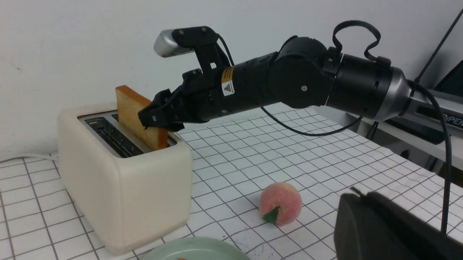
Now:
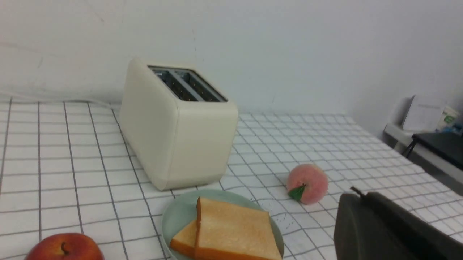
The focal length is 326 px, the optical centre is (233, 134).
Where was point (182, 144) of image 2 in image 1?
[133, 203]
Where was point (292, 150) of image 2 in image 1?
[259, 161]
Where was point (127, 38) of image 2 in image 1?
[52, 81]
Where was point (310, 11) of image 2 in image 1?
[250, 12]
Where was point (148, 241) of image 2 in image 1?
out of view
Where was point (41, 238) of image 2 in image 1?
out of view
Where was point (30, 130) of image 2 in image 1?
out of view
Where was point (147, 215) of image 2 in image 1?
out of view
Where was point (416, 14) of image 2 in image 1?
out of view
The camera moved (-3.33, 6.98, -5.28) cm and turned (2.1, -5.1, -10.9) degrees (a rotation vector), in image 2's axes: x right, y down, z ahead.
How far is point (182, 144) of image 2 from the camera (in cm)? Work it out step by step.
In image 1: (133, 203)
Lens distortion: small
Without the rotation = (133, 203) rotated by (-2.1, 5.1, 10.9) degrees = (151, 196)
Disparity in y = 196 - 144 = 52 px
Pixels from centre = 196 - 134 = 62 px
Depth = (focal length × move down - pixels from centre × move ahead) / disparity = (326 × 6.98 - 62 × (-5.28)) / 52 = (2275.48 - (-327.36)) / 52 = 2602.84 / 52 = 50.1 cm
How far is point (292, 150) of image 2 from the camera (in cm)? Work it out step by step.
In image 1: (259, 161)
Lens distortion: small
Without the rotation = (259, 161) rotated by (-2.1, 5.1, 10.9) degrees = (282, 181)
Disparity in y = 181 - 150 = 31 px
Pixels from centre = 181 - 134 = 47 px
Depth = (focal length × move down - pixels from centre × move ahead) / disparity = (326 × 6.98 - 47 × (-5.28)) / 31 = (2275.48 - (-248.16)) / 31 = 2523.64 / 31 = 81.4 cm
